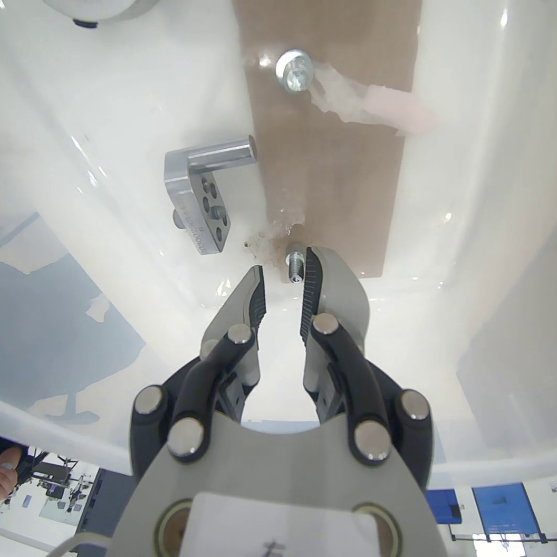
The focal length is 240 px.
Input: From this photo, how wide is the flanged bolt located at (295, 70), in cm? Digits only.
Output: 1.4
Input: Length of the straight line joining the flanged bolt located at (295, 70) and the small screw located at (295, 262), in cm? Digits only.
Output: 8.4
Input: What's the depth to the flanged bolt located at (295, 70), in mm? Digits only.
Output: 87
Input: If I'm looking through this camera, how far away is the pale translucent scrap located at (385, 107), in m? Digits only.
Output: 0.096
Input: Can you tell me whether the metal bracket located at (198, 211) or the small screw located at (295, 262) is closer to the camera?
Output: metal bracket
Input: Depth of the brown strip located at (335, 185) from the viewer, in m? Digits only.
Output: 0.117
